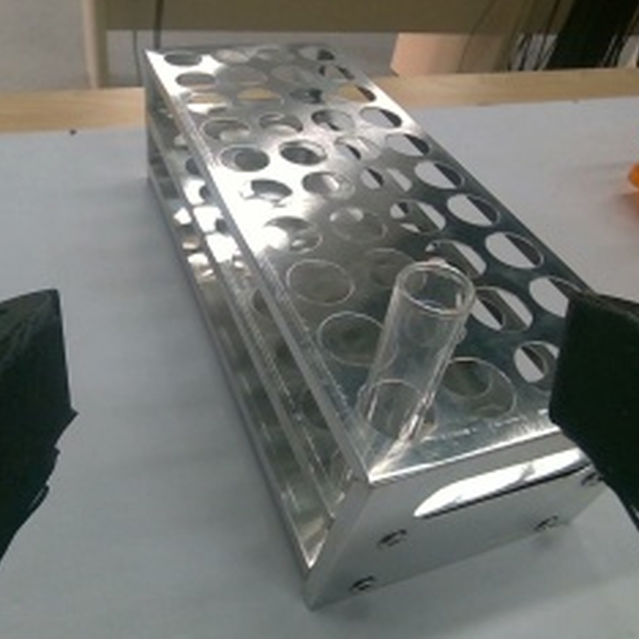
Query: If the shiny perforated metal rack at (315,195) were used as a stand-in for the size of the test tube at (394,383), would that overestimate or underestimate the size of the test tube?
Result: overestimate
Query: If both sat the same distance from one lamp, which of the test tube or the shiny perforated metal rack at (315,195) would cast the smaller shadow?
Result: the test tube
